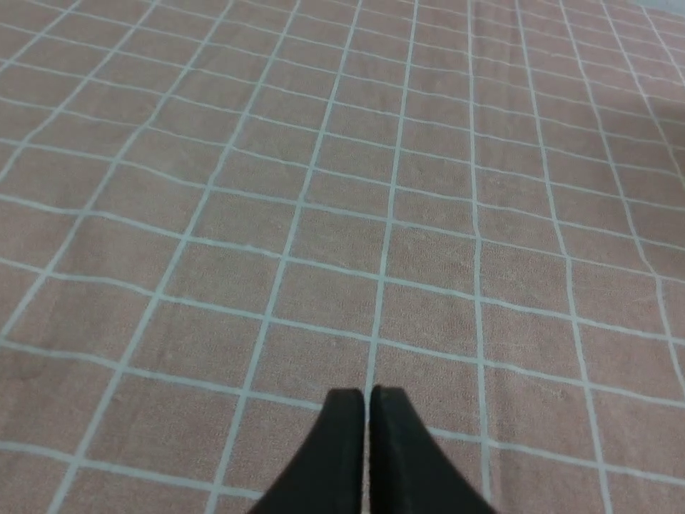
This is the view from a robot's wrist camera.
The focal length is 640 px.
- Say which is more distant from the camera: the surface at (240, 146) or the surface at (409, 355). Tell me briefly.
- The surface at (240, 146).
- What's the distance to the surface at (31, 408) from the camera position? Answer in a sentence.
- The surface at (31, 408) sits about 228 mm away.
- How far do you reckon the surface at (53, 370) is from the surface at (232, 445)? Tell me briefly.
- Around 73 mm.
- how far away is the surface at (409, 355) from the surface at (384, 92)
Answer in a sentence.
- My estimate is 227 mm.
